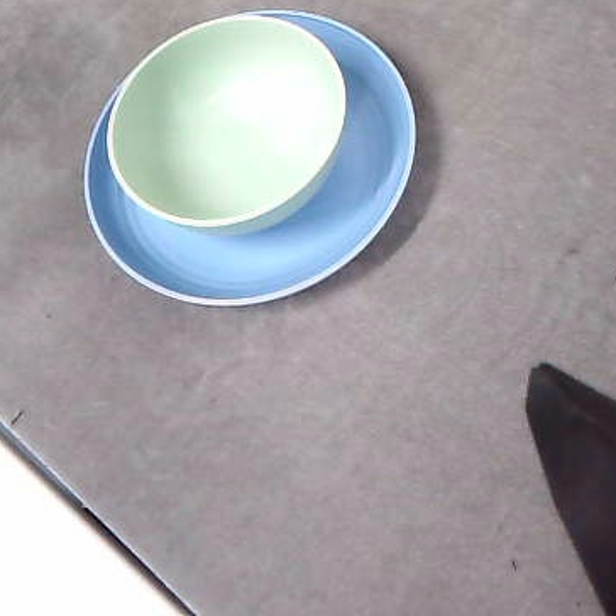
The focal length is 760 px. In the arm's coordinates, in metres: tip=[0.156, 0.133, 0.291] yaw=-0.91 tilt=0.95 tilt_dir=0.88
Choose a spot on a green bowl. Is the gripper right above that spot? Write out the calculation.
Green bowl: pixel (225, 124)
Spot straight below the gripper: (417, 574)
Offset right in the picture ≈ -0.087 m
Offset up in the picture ≈ 0.253 m
Picture right, in the arm's axes = (cos(yaw), sin(yaw)) = (cos(-0.91), sin(-0.91)) = (0.614, -0.790)
Picture up, in the arm's axes = (-sin(yaw), cos(yaw)) = (0.790, 0.614)
Move = offset right · picture right + offset up · picture up = -0.087 · (0.614, -0.790) + 0.253 · (0.790, 0.614) = (0.146, 0.224) m
Target = tip + move = (0.156, 0.133) + (0.146, 0.224) = (0.302, 0.357) m
Distance to move = √(0.146² + 0.224²) = 0.267 m
Lined up (within 0.02 m)? 0.267 ≥ 0.02, so no
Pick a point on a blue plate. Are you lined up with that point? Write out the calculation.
Blue plate: pixel (369, 185)
Spot straight below the gripper: (417, 574)
Offset right in the picture ≈ -0.003 m
Offset up in the picture ≈ 0.198 m
Picture right, in the arm's axes = (cos(yaw), sin(yaw)) = (cos(-0.91), sin(-0.91)) = (0.614, -0.790)
Picture up, in the arm's axes = (-sin(yaw), cos(yaw)) = (0.790, 0.614)
Move = offset right · picture right + offset up · picture up = -0.003 · (0.614, -0.790) + 0.198 · (0.790, 0.614) = (0.155, 0.124) m
Target = tip + move = (0.156, 0.133) + (0.155, 0.124) = (0.311, 0.257) m
Distance to move = √(0.155² + 0.124²) = 0.198 m
Lined up (within 0.02 m)? 0.198 ≥ 0.02, so no
